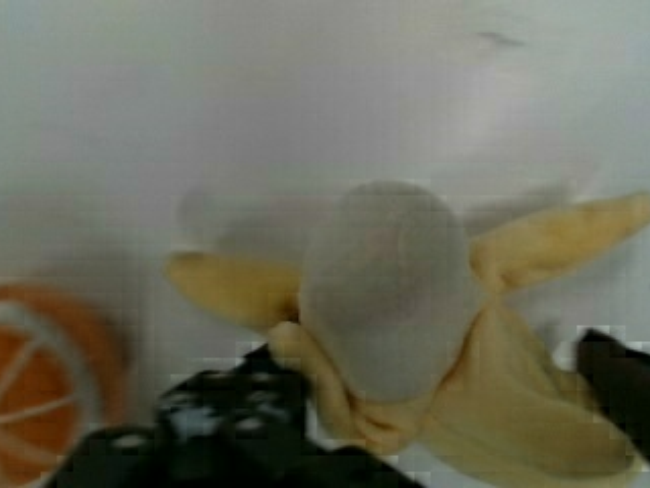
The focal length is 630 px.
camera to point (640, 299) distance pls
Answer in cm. Point (640, 299) sits about 16.9 centimetres away.
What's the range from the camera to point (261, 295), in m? 0.165 metres or so.
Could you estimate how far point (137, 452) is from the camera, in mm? That's 94 millimetres.
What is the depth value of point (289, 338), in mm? Somewhere near 152 millimetres.
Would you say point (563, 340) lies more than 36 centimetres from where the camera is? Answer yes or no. no
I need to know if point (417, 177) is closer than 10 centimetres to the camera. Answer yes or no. no
